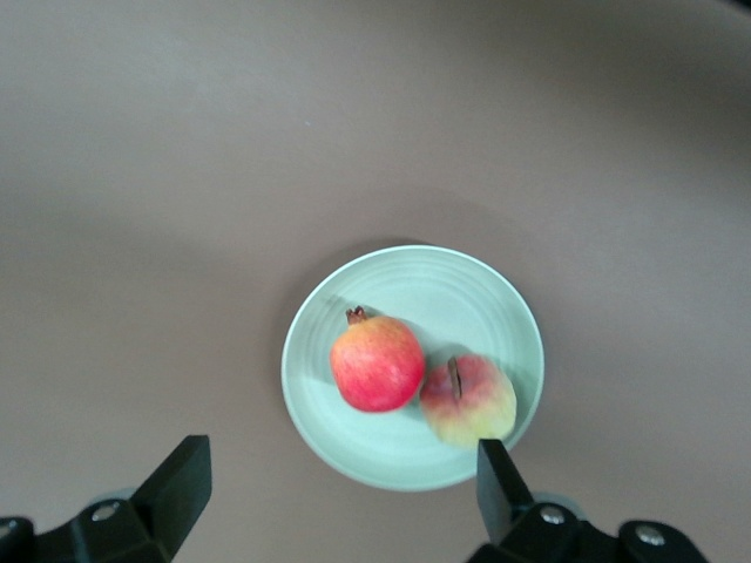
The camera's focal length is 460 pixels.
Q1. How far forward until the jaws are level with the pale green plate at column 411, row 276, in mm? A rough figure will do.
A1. 230 millimeters from the fingertips.

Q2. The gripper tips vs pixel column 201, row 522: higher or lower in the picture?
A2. In the picture, the gripper tips appear higher than pixel column 201, row 522.

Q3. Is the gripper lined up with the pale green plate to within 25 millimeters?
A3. no

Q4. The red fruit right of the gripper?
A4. yes

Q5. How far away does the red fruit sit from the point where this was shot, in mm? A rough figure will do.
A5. The depth is 340 millimeters.

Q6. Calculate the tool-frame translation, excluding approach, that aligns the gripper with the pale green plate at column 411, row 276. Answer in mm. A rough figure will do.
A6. The gripper should go 41 millimeters to the right and 39 millimeters up.

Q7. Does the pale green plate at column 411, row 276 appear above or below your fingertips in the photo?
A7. In the photo, the pale green plate at column 411, row 276 is above the fingertips.

